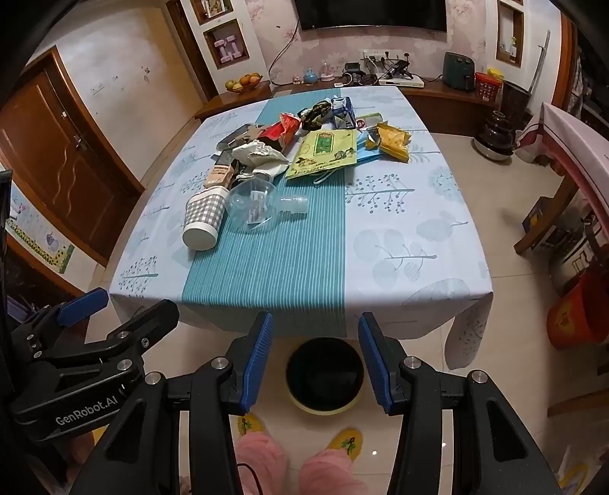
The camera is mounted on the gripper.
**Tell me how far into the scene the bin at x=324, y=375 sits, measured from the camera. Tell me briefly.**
That's 803 mm.

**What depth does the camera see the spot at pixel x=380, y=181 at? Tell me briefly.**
Roughly 370 mm from the viewpoint.

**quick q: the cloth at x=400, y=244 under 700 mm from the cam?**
yep

